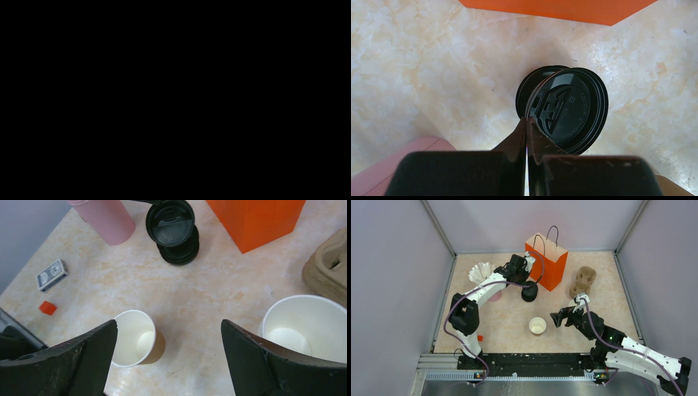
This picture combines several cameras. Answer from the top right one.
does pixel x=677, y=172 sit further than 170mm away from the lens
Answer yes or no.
Yes

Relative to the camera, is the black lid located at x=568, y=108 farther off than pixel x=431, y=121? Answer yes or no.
No

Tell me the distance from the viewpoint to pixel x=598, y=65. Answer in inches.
10.2in

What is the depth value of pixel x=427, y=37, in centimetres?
26.0cm

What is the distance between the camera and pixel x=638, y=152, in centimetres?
27.8cm

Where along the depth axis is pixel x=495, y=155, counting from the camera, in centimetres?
3.3cm

